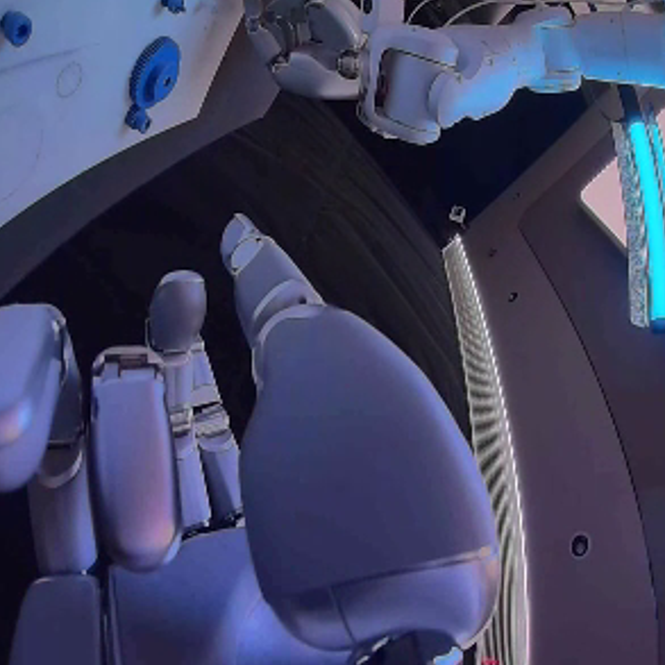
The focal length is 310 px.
Who's closer to the camera, the spot at pixel (484,150) or the spot at pixel (55,80)?
Answer: The spot at pixel (55,80)
Camera distance of the spot at pixel (491,312) (cm)?
Answer: ~209.3 centimetres
When you look at this photo, can you tell me which of the two, the spot at pixel (37,66) or the spot at pixel (135,57), is positioned farther away from the camera that took it?
Answer: The spot at pixel (135,57)
Tell me which of the spot at pixel (237,69) and the spot at pixel (423,166) is more distant from the lens.
Answer: The spot at pixel (423,166)
how far away is the spot at pixel (423,166) from the spot at pixel (484,150)
Measure in cm.
Answer: ~64.8 centimetres
